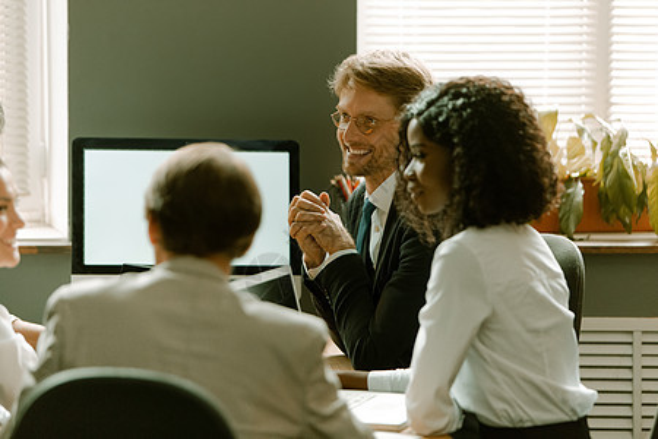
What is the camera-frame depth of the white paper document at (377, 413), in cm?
283.4
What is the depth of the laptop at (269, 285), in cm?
340.7
